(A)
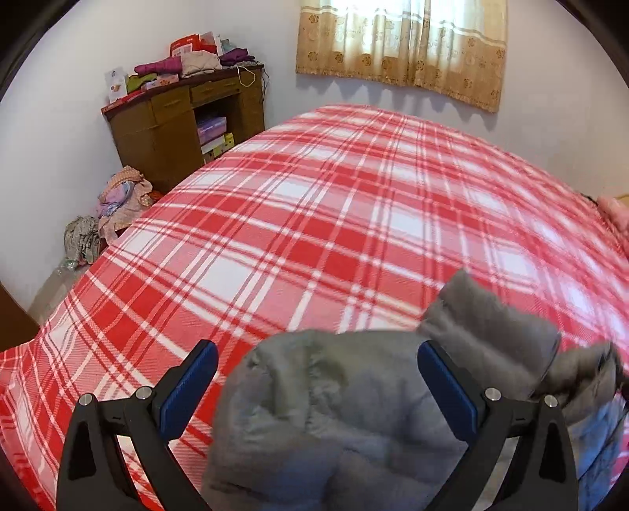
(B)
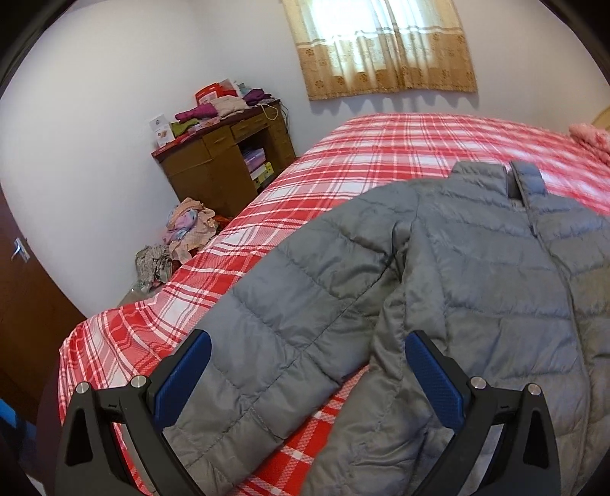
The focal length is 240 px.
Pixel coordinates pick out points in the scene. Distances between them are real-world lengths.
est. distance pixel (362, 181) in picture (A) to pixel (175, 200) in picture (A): 30 cm
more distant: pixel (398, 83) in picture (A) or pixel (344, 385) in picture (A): Pixel (398, 83) in picture (A)
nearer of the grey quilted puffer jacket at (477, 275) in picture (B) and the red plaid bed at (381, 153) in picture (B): The grey quilted puffer jacket
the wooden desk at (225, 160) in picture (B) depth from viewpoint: 148 cm
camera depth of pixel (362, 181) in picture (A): 36 cm
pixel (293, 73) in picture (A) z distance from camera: 142 cm
